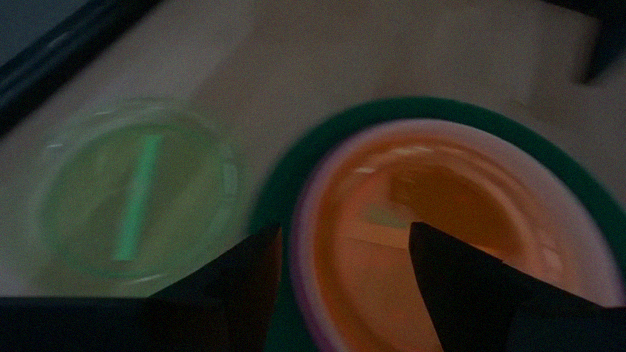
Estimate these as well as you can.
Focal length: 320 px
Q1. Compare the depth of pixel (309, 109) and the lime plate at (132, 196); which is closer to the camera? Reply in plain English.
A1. The closer one is the lime plate at (132, 196).

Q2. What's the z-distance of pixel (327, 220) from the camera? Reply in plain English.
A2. It's roughly 20.3cm from the lens.

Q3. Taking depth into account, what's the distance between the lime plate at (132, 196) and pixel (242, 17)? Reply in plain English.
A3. Estimated: 21.6cm.

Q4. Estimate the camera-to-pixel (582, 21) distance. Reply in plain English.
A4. About 37.1cm from the camera.

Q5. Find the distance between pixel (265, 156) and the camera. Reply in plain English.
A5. I'd estimate 25.3cm.

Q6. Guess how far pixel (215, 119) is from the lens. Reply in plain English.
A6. Looks like 26.6cm.

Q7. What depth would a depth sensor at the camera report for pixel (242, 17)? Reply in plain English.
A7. It's 33.0cm away.

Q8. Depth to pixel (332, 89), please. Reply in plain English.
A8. 29.2cm.

